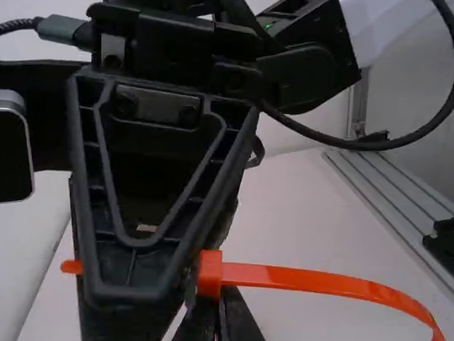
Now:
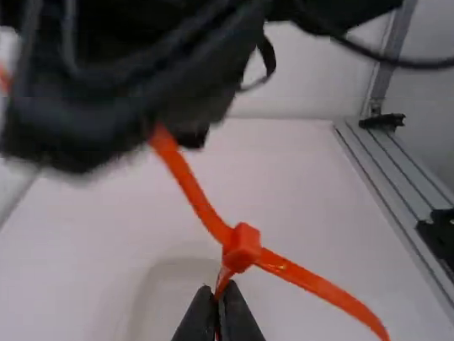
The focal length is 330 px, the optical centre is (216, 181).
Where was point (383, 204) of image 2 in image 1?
[387, 224]
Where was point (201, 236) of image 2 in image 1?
hidden
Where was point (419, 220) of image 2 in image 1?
[424, 235]
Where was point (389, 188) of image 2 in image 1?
[389, 207]
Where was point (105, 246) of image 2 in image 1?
hidden
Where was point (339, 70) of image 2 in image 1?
hidden
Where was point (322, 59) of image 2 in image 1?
hidden
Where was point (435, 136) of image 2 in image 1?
[422, 144]
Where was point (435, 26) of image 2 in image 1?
[395, 49]
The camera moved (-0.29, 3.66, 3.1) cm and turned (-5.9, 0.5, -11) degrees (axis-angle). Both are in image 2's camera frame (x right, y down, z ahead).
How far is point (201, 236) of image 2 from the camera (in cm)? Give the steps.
Match in image 1: hidden, so can't triangulate
Depth ≈ 53.4 cm
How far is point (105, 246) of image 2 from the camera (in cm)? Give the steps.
Match in image 1: hidden, so can't triangulate
Depth ≈ 51.4 cm
